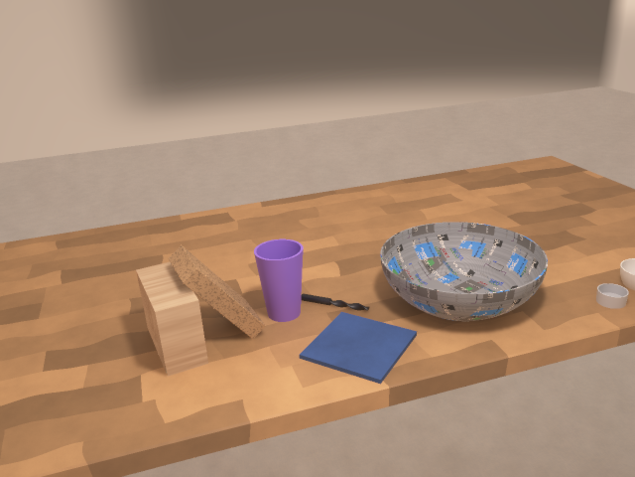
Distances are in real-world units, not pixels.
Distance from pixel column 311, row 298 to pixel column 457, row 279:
8.8 inches
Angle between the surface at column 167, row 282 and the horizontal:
0 degrees
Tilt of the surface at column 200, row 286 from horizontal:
90 degrees
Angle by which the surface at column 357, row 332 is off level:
0 degrees
